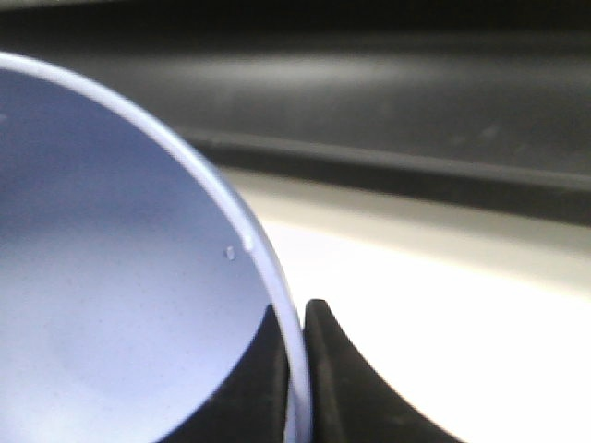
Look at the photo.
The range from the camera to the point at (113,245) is 0.143 m.
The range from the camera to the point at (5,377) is 0.149 m.
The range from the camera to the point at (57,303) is 0.148 m.
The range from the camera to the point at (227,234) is 0.128 m.
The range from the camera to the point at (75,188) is 0.138 m.
